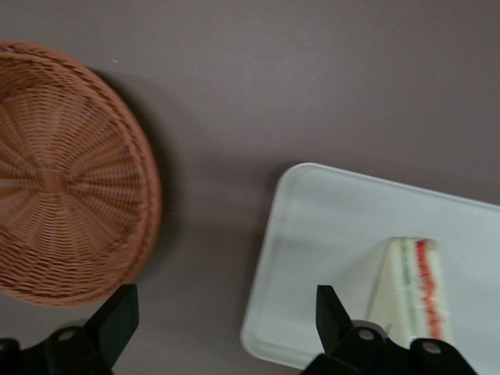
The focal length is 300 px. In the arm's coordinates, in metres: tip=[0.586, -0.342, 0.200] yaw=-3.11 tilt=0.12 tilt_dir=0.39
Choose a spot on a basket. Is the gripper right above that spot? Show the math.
Basket: at (80, 193)
Spot straight below the gripper: (259, 201)
Gap right in the picture ~ -0.216 m
Gap up in the picture ~ 0.010 m
Picture right, in the arm's axes = (cos(yaw), sin(yaw)) = (cos(-3.11), sin(-3.11)) = (-1.000, -0.032)
Picture up, in the arm's axes = (-sin(yaw), cos(yaw)) = (0.032, -1.000)
Move = gap right * picture right + gap up * picture up = -0.216 * (-1.000, -0.032) + 0.010 * (0.032, -1.000) = (0.216, -0.003) m
New position = tip + move = (0.586, -0.342) + (0.216, -0.003) = (0.802, -0.345) m
Distance to move = sqrt(0.216**2 + (-0.003)**2) = 0.216 m
Lined up (within 0.02 m)? 0.216 >= 0.02, so no
